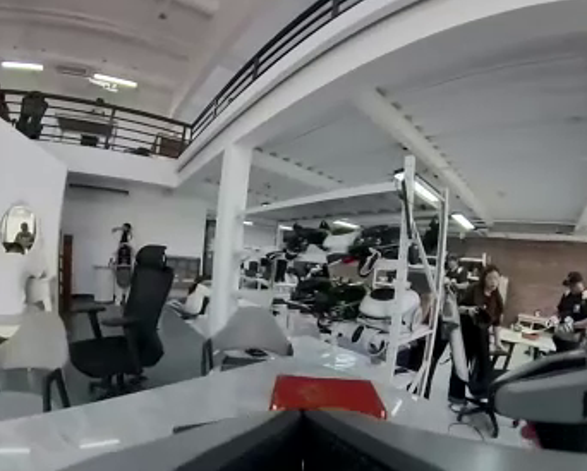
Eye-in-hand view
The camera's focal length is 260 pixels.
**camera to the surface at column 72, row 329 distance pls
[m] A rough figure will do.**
The depth is 2.7 metres.

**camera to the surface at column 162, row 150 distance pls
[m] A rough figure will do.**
The depth is 4.9 metres.

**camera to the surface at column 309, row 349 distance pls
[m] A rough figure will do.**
The depth is 2.2 metres.

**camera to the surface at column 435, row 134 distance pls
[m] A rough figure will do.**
The depth is 2.6 metres.

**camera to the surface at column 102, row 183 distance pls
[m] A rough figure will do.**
The depth is 4.5 metres.

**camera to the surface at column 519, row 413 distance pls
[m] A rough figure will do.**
The depth is 0.1 metres.

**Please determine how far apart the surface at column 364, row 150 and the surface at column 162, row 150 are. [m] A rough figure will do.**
Looks like 3.9 metres.

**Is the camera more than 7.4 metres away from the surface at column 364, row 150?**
No

